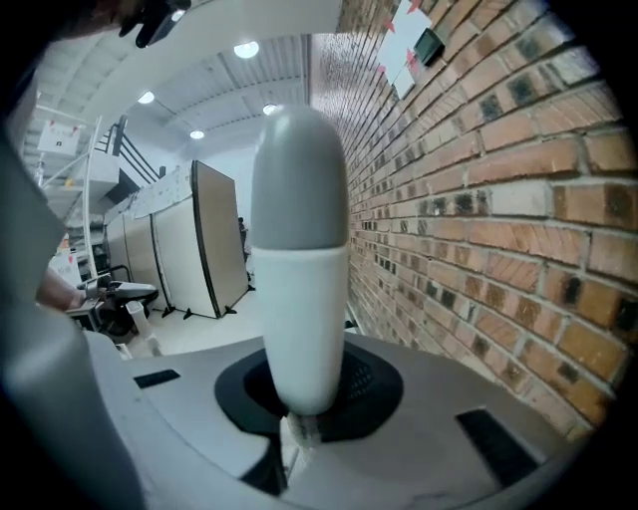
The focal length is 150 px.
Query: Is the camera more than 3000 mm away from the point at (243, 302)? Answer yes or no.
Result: no
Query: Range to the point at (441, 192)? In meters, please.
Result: About 0.297 m.
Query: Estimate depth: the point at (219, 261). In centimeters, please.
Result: 159.4 cm or so.
